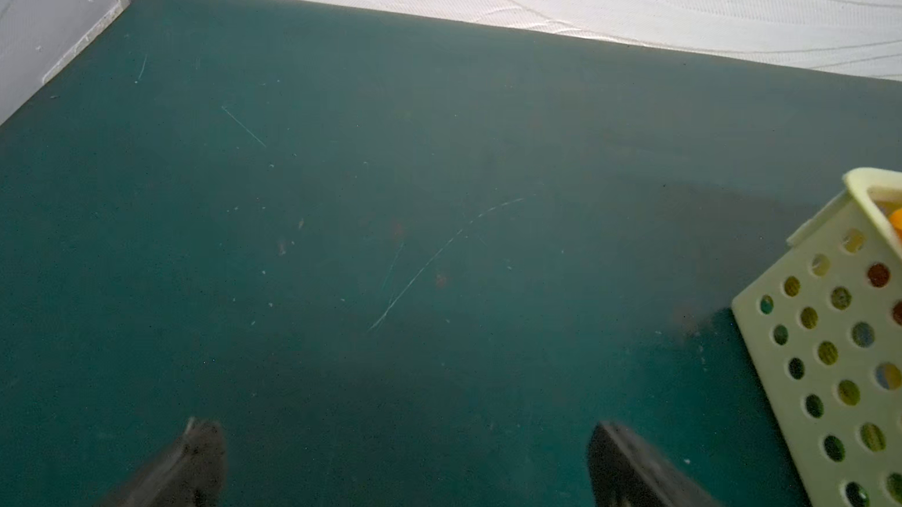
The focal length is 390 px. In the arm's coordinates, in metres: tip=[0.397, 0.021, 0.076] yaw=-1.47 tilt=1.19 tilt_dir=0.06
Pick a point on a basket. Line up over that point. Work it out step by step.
Basket: at (855, 332)
Spot straight below the gripper: (389, 493)
Error right in the image ~ 0.175 m
Error up in the image ~ 0.044 m
Image right, in the arm's axes = (cos(yaw), sin(yaw)) = (cos(-1.47), sin(-1.47)) = (0.101, -0.995)
Image up, in the arm's axes = (-sin(yaw), cos(yaw)) = (0.995, 0.101)
Move = error right * image right + error up * image up = 0.175 * (0.101, -0.995) + 0.044 * (0.995, 0.101) = (0.061, -0.170) m
Goal = tip + move = (0.397, 0.021) + (0.061, -0.170) = (0.458, -0.149) m
Length of the move = sqrt(0.061**2 + (-0.170)**2) = 0.181 m
Lined up before moving (within 0.02 m)? 0.181 >= 0.02, so no
